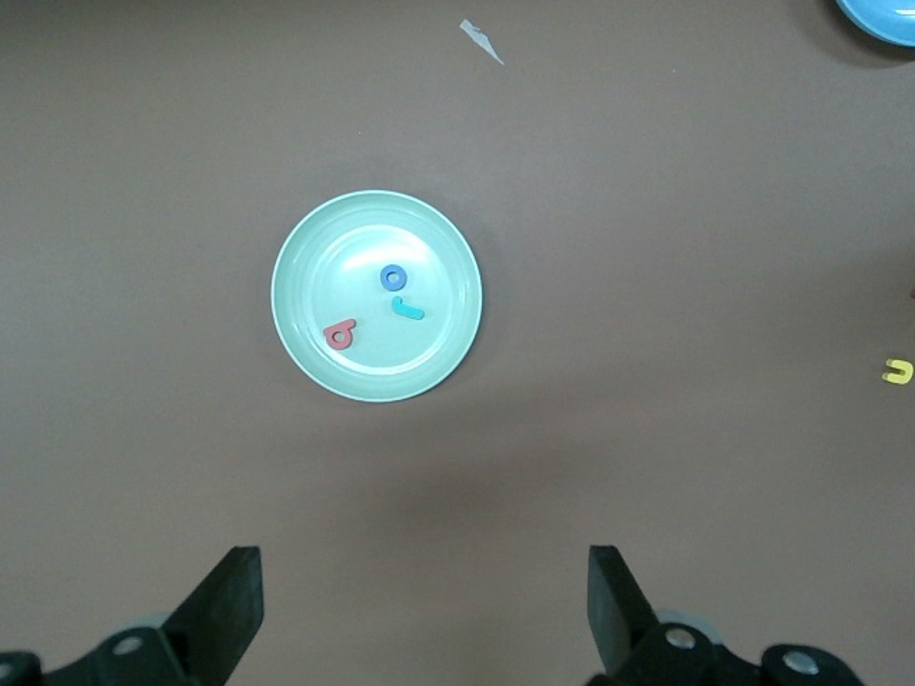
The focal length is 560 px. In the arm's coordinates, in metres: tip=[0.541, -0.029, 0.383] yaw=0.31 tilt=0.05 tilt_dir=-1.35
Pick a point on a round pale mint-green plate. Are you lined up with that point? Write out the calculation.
Round pale mint-green plate: at (309, 245)
Spot straight below the gripper: (453, 360)
Gap right in the image ≈ -0.134 m
Gap up in the image ≈ 0.110 m
Image right, in the arm's axes = (cos(yaw), sin(yaw)) = (cos(0.31), sin(0.31)) = (0.952, 0.305)
Image up, in the arm's axes = (-sin(yaw), cos(yaw)) = (-0.305, 0.952)
Move = gap right · image right + gap up · image up = -0.134 · (0.952, 0.305) + 0.110 · (-0.305, 0.952) = (-0.161, 0.064) m
Target = tip + move = (0.541, -0.029) + (-0.161, 0.064) = (0.380, 0.035) m
Length of the move = √((-0.161)² + 0.064²) = 0.173 m
Lined up (within 0.02 m)? 0.173 ≥ 0.02, so no
